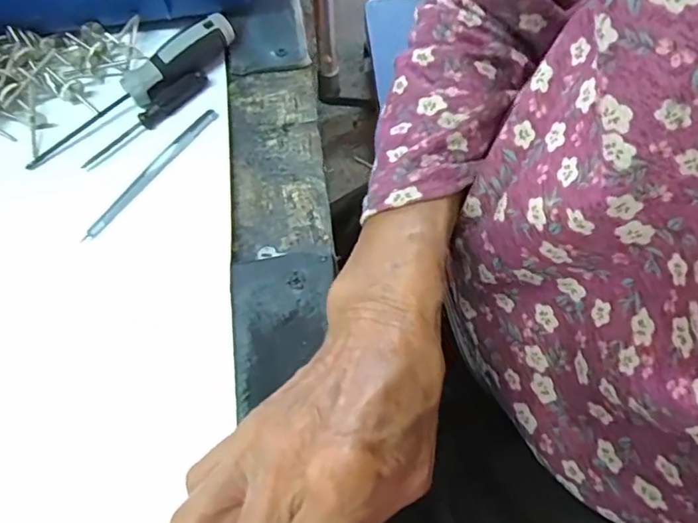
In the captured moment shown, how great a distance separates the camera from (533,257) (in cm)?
22.1

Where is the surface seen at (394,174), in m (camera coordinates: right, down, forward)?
(0.021, -0.040, 0.240)

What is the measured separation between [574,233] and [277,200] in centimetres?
16.2

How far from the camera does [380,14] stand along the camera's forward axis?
1184 mm

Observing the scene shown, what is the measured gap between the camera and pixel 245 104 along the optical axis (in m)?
0.333

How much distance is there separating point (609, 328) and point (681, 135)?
0.083 m

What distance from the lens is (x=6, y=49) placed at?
0.332m

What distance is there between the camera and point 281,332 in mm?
251

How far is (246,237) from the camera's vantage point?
11.29 inches

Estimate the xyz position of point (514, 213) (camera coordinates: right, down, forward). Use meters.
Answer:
(0.069, -0.020, 0.220)

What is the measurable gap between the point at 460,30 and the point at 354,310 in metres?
0.152

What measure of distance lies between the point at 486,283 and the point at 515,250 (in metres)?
0.030

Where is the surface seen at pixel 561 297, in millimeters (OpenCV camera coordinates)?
(95, 16, 236)

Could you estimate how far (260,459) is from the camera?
177mm

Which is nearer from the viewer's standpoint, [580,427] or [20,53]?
[580,427]

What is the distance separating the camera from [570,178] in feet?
0.652

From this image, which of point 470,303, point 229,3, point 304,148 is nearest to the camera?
point 470,303

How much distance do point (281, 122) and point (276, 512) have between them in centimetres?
23.1

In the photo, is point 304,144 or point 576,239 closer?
point 576,239

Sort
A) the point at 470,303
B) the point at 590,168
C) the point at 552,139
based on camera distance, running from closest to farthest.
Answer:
1. the point at 590,168
2. the point at 552,139
3. the point at 470,303

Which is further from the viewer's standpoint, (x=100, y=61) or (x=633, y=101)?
(x=100, y=61)

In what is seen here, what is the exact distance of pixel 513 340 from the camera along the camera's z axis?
9.98 inches

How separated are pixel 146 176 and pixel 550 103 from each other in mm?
217
